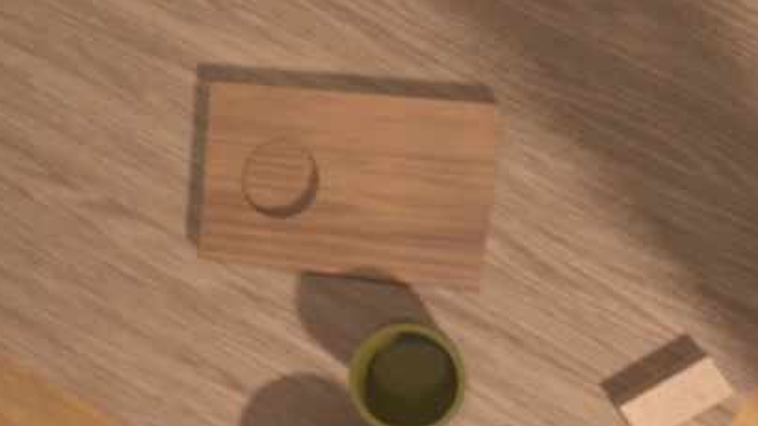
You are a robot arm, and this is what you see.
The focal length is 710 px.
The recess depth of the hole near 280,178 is 7 mm.
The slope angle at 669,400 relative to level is 0°.
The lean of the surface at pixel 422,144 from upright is 90°.
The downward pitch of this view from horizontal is 85°.
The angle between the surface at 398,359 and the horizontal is 0°.
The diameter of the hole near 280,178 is 49 mm.
